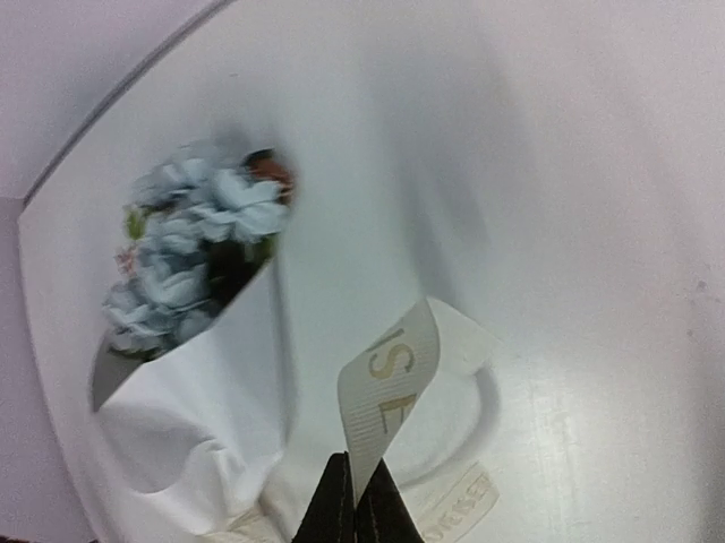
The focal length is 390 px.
Guess how far pixel (638,450) is from the lens. (in inches) Reply in plain English. Around 8.2 inches.
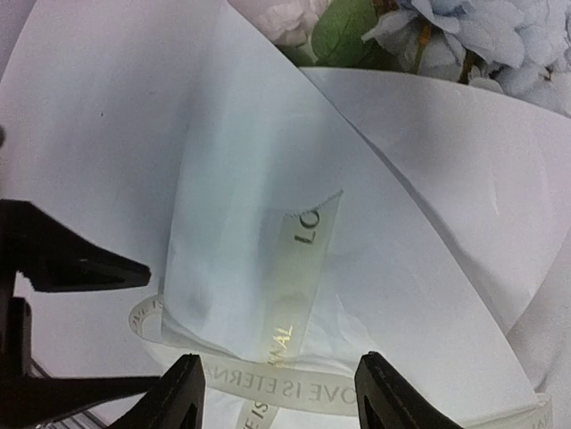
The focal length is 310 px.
Guess how far pixel (485,172) is from the lens. (in inches) Reply in plain English. Around 4.7 inches.
